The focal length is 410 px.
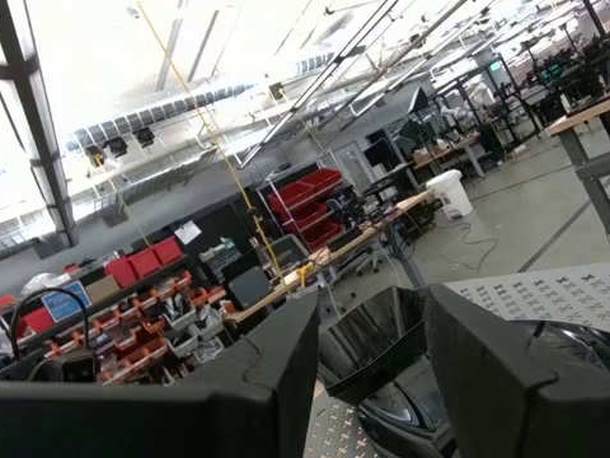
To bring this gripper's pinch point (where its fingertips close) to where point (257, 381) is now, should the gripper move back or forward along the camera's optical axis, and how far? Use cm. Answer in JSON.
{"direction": "back", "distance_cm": 4.9}

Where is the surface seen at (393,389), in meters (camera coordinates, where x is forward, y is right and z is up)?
(0.193, 0.042, -0.077)

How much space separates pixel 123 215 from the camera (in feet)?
16.912

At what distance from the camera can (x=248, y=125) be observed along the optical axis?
5446 mm

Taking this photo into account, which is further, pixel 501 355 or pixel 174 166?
pixel 174 166

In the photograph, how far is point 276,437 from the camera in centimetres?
6.1

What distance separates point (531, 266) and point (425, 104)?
146.41 inches

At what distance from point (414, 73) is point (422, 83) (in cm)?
24.2

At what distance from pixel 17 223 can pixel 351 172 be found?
156.38 inches

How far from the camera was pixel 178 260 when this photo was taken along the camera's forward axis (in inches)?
95.74

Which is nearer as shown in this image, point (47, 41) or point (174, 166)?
point (47, 41)

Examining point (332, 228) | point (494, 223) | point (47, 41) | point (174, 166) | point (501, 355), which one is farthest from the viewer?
point (332, 228)

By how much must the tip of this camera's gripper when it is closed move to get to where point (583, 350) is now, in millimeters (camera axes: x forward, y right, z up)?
(22, 76, -21)

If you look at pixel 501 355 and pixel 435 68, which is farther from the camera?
pixel 435 68

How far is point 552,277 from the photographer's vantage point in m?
0.252

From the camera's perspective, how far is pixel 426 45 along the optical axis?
5515 millimetres

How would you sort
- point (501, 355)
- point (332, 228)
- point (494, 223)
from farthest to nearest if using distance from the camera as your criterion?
point (332, 228) > point (494, 223) > point (501, 355)

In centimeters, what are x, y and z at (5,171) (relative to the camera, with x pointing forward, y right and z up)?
(376.7, -263.6, 51.0)

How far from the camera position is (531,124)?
21.009 feet

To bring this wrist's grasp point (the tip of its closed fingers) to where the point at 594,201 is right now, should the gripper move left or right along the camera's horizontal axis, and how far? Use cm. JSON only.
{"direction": "right", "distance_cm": 172.1}

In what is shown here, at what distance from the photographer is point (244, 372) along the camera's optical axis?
6.2 centimetres

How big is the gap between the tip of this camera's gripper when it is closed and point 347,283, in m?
5.139

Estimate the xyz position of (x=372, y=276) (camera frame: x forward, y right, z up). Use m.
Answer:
(4.742, 0.796, -0.553)

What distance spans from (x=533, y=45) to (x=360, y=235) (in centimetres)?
419.0

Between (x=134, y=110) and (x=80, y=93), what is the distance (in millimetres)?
519

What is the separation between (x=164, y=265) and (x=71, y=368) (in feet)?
6.199

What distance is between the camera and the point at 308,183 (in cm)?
577.3
